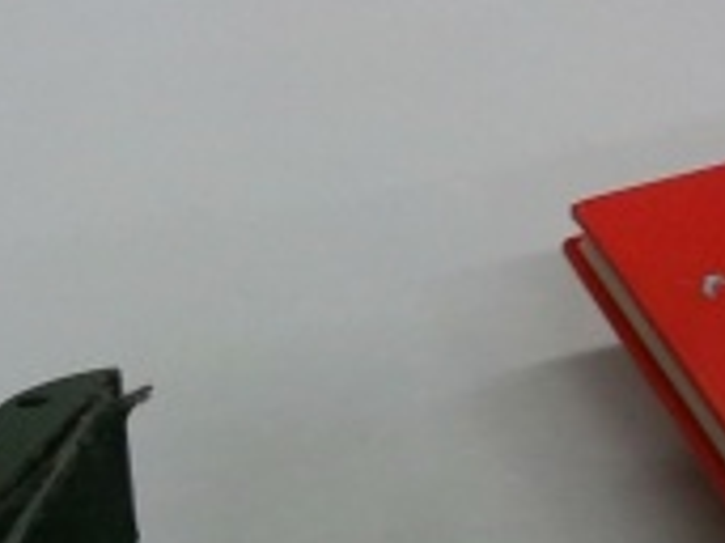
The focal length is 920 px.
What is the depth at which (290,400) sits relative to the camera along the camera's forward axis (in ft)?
0.554

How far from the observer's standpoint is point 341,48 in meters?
0.247

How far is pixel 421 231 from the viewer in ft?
0.648

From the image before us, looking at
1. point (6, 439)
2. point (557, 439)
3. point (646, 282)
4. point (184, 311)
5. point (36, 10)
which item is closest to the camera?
point (6, 439)

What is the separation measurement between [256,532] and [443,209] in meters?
0.084

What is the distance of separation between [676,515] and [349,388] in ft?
0.202

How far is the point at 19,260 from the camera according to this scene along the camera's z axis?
19.8 cm

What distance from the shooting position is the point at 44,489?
0.073 metres

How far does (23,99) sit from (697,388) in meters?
0.183

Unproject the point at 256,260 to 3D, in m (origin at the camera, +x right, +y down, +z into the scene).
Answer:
(-0.022, -0.002, 0.194)

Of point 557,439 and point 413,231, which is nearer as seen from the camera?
point 557,439

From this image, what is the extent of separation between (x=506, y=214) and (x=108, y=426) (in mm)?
130

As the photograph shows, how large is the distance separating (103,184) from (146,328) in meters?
0.047

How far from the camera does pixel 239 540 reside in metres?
0.149

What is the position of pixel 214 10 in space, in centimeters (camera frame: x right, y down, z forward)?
(-4.0, -7.1, 26.3)

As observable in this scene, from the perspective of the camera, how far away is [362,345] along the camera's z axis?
0.177 m

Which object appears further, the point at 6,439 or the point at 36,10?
the point at 36,10

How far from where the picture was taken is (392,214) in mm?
202

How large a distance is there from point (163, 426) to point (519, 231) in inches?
3.29

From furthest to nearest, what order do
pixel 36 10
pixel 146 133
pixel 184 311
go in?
pixel 36 10, pixel 146 133, pixel 184 311

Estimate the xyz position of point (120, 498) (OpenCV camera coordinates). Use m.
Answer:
(-0.023, 0.022, 0.087)

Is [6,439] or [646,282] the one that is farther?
[646,282]

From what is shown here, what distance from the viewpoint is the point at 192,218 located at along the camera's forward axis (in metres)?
0.204
